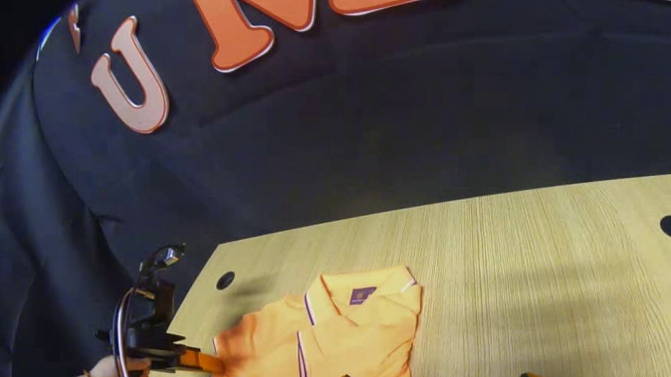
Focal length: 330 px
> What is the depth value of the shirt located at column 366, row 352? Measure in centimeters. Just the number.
32.3
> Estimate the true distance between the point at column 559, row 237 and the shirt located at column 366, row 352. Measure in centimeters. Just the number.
30.2
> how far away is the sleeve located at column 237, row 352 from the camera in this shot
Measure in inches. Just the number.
17.1
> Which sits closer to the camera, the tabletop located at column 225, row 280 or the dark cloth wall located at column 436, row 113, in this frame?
dark cloth wall
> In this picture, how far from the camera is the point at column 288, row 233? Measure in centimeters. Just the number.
70.5
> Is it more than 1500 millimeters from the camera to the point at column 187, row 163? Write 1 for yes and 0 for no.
0
